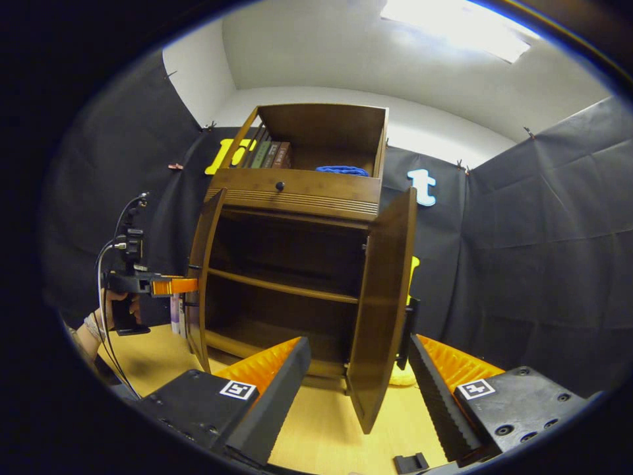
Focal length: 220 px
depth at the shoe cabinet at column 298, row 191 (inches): 23
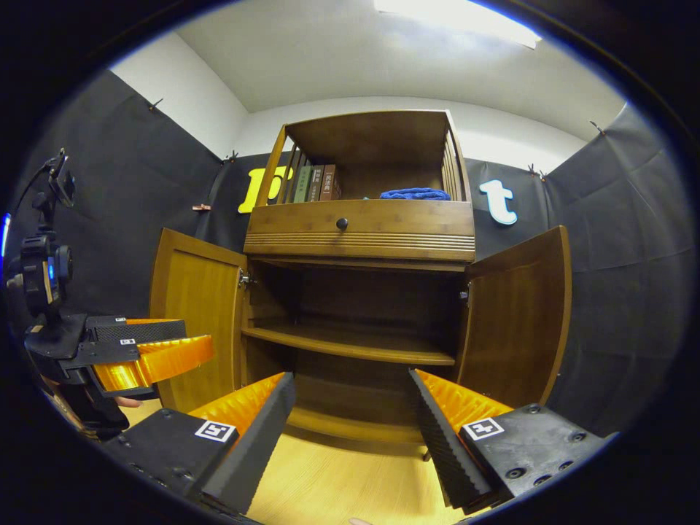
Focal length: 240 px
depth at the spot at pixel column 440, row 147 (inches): 29
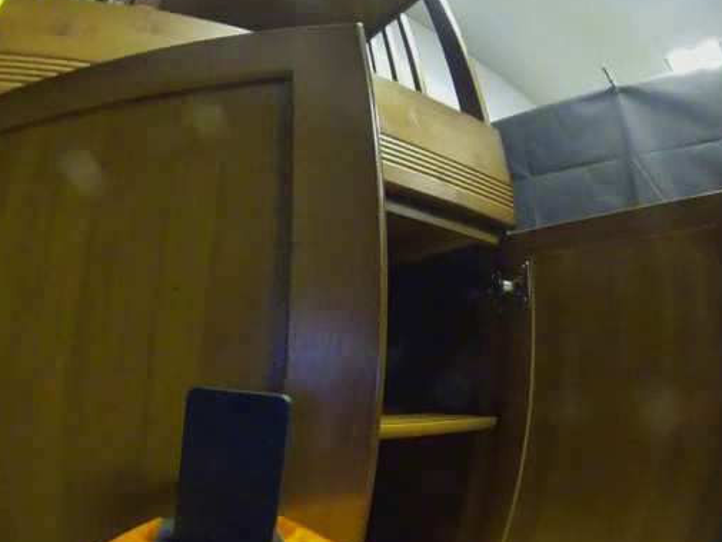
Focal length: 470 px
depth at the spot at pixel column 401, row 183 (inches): 17
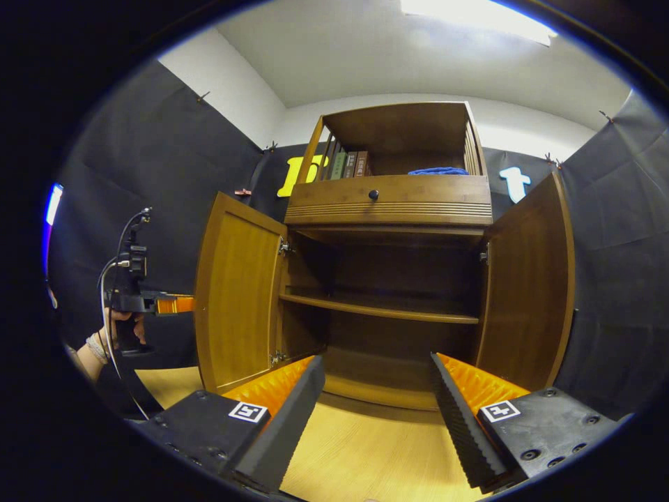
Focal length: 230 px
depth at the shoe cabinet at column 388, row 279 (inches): 33
